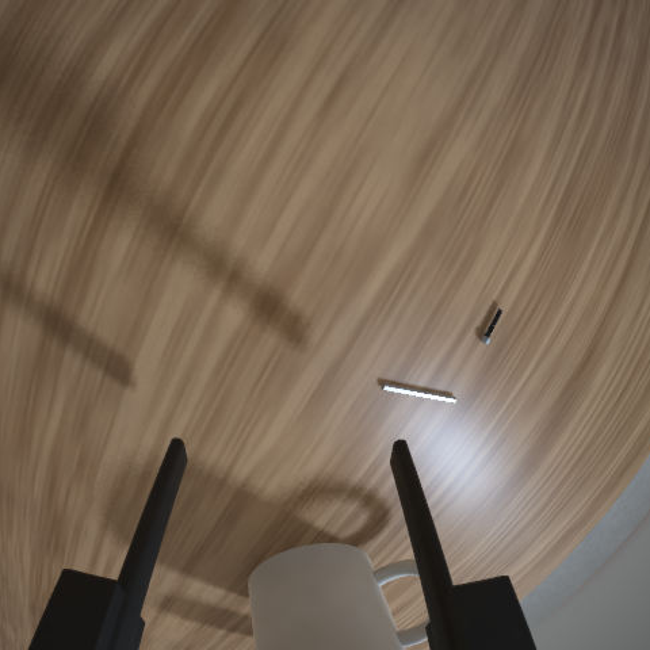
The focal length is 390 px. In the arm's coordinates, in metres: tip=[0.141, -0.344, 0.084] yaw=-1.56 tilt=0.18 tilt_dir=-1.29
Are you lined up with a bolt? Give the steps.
Bolt: pixel (488, 333)
Where the gripper would land: (277, 412)
Gap right in the picture: about 0.092 m
Gap up in the picture: about 0.028 m
Picture right, in the arm's axes = (cos(yaw), sin(yaw)) = (cos(-1.56), sin(-1.56)) = (0.011, -1.000)
Picture up, in the arm's axes = (-sin(yaw), cos(yaw)) = (1.000, 0.011)
Move = gap right * picture right + gap up * picture up = 0.092 * (0.011, -1.000) + 0.028 * (1.000, 0.011) = (0.029, -0.092) m
Goal = tip + move = (0.141, -0.344) + (0.029, -0.092) = (0.170, -0.436) m
Length of the move = sqrt(0.029^2 + (-0.092)^2) = 0.096 m
Lined up (within 0.02 m)? 0.096 >= 0.02, so no
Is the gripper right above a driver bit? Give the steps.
Driver bit: pixel (417, 393)
Where the gripper would land: (277, 412)
Gap right in the picture: about 0.060 m
Gap up in the picture: about 0.003 m
Picture right, in the arm's axes = (cos(yaw), sin(yaw)) = (cos(-1.56), sin(-1.56)) = (0.011, -1.000)
Picture up, in the arm's axes = (-sin(yaw), cos(yaw)) = (1.000, 0.011)
Move = gap right * picture right + gap up * picture up = 0.060 * (0.011, -1.000) + 0.003 * (1.000, 0.011) = (0.004, -0.060) m
Goal = tip + move = (0.141, -0.344) + (0.004, -0.060) = (0.145, -0.404) m
Length of the move = sqrt(0.004^2 + (-0.060)^2) = 0.060 m
Lined up (within 0.02 m)? 0.060 >= 0.02, so no
